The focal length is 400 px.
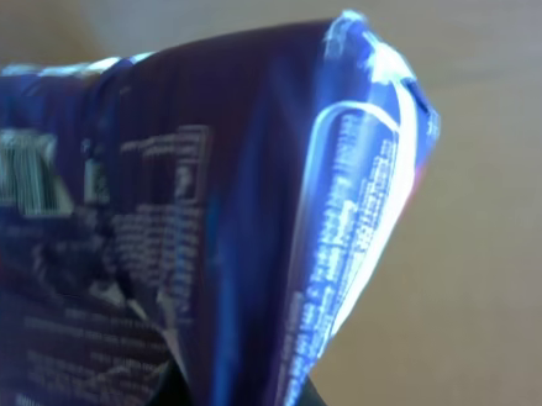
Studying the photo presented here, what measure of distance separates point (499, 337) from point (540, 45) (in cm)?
28.7

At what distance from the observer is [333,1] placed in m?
0.210

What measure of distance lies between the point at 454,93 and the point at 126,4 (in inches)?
7.79

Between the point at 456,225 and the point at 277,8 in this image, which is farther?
the point at 456,225

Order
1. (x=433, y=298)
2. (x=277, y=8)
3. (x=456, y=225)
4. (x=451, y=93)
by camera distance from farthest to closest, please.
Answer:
(x=433, y=298) > (x=456, y=225) > (x=451, y=93) > (x=277, y=8)

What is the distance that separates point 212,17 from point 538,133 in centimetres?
20.6

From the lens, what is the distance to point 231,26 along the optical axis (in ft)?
0.738

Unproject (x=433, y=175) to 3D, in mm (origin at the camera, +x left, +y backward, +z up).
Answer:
(-110, -282, 19)

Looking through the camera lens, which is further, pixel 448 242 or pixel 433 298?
pixel 433 298

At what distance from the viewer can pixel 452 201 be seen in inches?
11.65

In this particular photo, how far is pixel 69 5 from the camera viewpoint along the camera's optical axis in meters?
0.228

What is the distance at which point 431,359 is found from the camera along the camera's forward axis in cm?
44.0

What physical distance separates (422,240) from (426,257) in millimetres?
21

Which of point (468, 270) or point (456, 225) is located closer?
point (456, 225)

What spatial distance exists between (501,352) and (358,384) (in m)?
0.168

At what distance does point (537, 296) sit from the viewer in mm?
355

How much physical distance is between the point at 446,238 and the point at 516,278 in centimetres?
7.6

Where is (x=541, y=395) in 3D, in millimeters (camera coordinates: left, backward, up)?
(-291, -461, -208)

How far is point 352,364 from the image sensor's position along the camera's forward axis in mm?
474

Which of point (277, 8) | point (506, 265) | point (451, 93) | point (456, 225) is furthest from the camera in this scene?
point (506, 265)

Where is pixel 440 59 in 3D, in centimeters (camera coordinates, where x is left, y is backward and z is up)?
(-9.3, -22.9, 7.9)

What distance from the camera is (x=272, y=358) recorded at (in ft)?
0.225

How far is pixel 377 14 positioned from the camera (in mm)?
212
